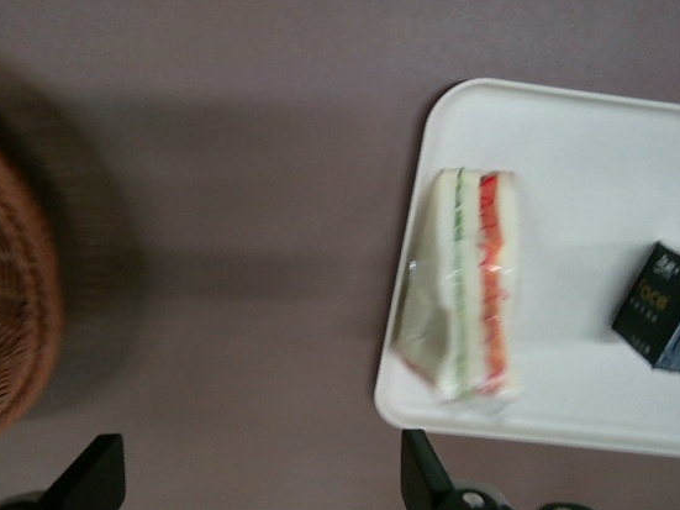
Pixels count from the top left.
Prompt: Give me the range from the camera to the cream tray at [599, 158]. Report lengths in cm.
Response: 31.7 cm.

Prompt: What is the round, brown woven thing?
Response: It looks like a wicker basket.

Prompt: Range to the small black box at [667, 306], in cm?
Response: 31.8 cm.

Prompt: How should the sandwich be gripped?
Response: Hold it gently by its sides so the soft bread isn't squashed.

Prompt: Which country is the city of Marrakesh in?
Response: Marrakesh is in Morocco.

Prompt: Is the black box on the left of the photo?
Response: No, the black box is on the right.

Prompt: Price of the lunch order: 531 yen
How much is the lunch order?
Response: 531 yen

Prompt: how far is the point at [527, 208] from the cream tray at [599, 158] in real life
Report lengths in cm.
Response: 5.4 cm.

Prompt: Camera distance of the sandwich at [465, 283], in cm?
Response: 30.9 cm.

